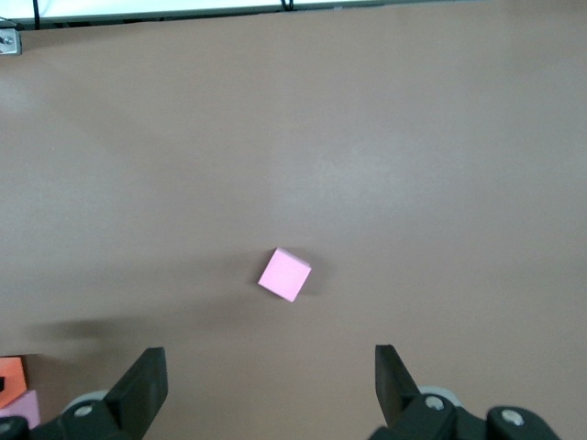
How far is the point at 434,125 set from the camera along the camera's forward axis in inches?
24.02

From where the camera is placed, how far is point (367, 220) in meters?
0.613

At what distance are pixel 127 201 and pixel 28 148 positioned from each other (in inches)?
7.54

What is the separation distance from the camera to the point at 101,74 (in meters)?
0.601

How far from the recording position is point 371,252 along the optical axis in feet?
2.017

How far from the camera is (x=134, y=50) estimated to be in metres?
0.601

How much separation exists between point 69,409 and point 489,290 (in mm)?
659

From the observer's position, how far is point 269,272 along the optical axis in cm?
55.3

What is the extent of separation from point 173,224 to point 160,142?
0.142 meters

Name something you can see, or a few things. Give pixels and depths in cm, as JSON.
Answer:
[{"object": "pink block", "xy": [284, 273], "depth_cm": 55.3}]

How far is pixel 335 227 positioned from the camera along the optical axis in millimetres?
613

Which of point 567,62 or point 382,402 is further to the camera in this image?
point 567,62

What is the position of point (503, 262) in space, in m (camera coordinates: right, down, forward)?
(0.365, 0.072, 0.618)

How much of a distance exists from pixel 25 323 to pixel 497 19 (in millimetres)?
971

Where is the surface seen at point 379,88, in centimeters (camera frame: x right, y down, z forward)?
(14.3, -22.9, 60.7)

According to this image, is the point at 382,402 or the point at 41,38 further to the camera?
the point at 41,38

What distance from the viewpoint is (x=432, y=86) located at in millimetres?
608
